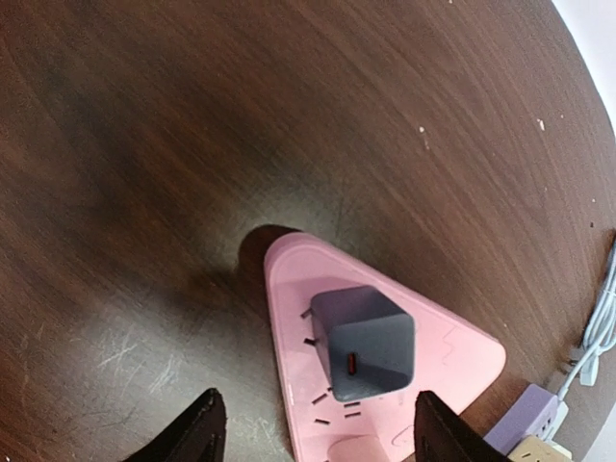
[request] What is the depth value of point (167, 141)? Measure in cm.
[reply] 12.6 cm
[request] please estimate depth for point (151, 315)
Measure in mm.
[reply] 131 mm
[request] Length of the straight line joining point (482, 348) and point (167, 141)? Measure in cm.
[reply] 17.6 cm
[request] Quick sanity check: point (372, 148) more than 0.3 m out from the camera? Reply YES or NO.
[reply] NO
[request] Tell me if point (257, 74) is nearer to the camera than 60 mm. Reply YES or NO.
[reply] NO
